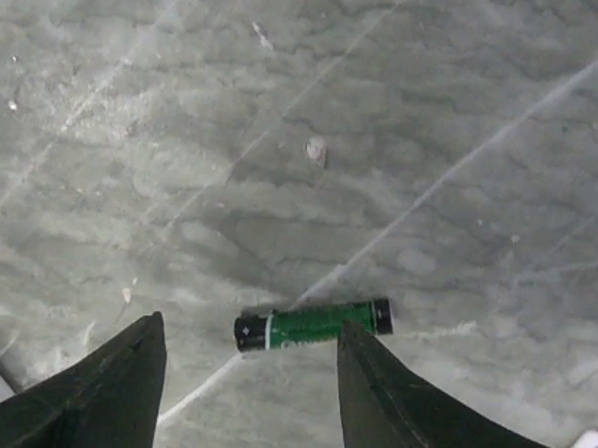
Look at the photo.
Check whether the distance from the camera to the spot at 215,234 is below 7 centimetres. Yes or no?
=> no
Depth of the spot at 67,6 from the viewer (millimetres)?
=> 141 millimetres
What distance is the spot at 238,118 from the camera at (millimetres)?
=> 151 millimetres
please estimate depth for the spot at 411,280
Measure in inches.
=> 6.6 inches
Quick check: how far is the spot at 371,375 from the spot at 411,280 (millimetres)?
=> 68 millimetres
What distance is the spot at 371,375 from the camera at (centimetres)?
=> 10.4 centimetres
